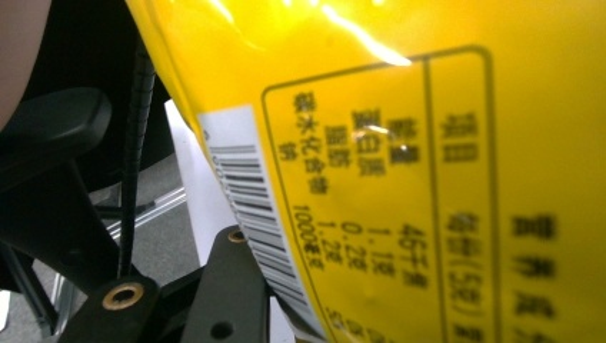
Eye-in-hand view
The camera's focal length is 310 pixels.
<question>I want the one farther from the camera, the spot at pixel column 55, row 159 or the spot at pixel column 75, row 252. Reply in plain English.</question>
<answer>the spot at pixel column 75, row 252</answer>
<question>How far away from the viewer does the spot at pixel column 82, row 270 sit in inches? Reply in plain English.</question>
<answer>That's 12.6 inches.</answer>
<question>I want to know how far the spot at pixel column 223, row 216 is from the spot at pixel column 157, row 199. In inches, please. Reply in plain English.</question>
<answer>46.3 inches</answer>
<question>Please tell me the depth of the spot at pixel column 157, row 199 as seen from the camera. In inches, please. Reply in plain English.</question>
<answer>Somewhere near 50.5 inches.</answer>
<question>Tell me the distance from the viewpoint to the spot at pixel column 189, row 173. In inches, please. Reply in plain English.</question>
<answer>It's about 11.1 inches away.</answer>
<question>Estimate the camera's range to the spot at pixel column 219, row 316. In inches, please. Reply in plain English.</question>
<answer>The depth is 2.5 inches.</answer>
